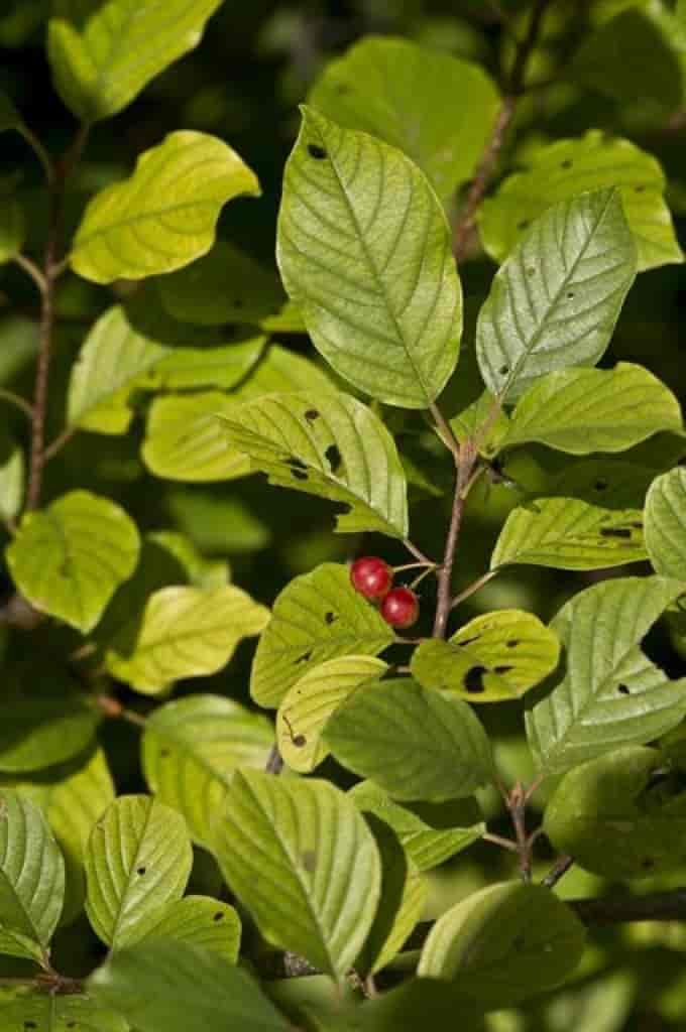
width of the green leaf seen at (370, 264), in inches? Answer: About 1.3 inches across.
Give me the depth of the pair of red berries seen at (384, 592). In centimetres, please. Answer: Around 46.7 centimetres.
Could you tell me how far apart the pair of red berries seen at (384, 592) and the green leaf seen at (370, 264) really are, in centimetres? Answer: Around 6.3 centimetres.
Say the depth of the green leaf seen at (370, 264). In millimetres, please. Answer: Close to 471 millimetres.
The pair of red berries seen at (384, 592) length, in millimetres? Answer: 16 millimetres, roughly.
